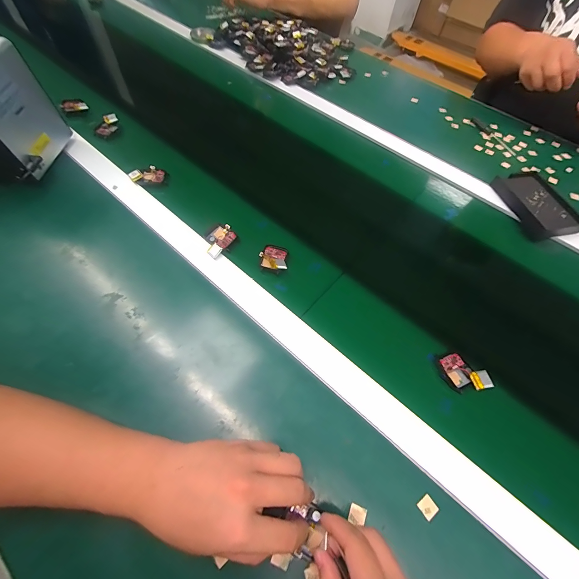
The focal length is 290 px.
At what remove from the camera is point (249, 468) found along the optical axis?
236 millimetres

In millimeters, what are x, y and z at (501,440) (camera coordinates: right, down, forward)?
(296, 210, 407)

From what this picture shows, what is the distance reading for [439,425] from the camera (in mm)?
459

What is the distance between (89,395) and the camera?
329 mm

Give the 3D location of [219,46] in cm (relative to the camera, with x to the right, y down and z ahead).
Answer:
(-17.8, -62.0, 72.5)

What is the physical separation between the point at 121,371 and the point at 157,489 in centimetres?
15.2

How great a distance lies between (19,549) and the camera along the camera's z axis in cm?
25.4

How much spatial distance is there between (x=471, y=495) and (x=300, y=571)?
39.3 cm

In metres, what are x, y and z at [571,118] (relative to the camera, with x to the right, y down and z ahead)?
(0.681, -0.413, 0.677)

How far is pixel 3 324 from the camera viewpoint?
347 millimetres

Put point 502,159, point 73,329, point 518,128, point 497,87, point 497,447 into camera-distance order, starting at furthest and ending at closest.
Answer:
1. point 497,87
2. point 518,128
3. point 502,159
4. point 497,447
5. point 73,329

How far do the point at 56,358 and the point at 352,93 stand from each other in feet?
2.516

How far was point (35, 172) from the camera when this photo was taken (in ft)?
1.444

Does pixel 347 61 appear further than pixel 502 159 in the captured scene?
Yes

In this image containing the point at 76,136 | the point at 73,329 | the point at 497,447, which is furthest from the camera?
the point at 76,136

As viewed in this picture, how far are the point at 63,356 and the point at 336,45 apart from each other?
3.068 feet

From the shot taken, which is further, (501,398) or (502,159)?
(502,159)

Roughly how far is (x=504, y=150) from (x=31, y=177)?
2.834 ft

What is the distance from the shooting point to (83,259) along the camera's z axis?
0.404 metres

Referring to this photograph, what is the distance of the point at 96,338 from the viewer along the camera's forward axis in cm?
35.2

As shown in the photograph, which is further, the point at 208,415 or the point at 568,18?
the point at 568,18

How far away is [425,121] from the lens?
644 mm

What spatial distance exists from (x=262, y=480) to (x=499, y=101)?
3.477 ft
